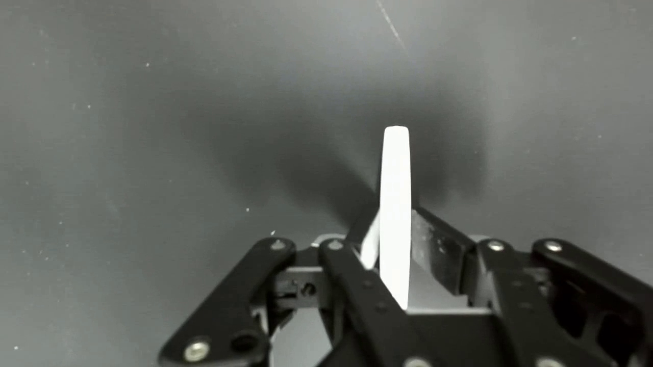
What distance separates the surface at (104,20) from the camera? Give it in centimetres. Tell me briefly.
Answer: 15.0 cm from the camera.
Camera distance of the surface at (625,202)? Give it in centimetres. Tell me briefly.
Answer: It's 16.9 cm away.
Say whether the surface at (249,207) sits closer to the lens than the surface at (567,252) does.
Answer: No
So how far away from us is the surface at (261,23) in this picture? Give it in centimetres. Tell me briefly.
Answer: That's 15.1 cm.
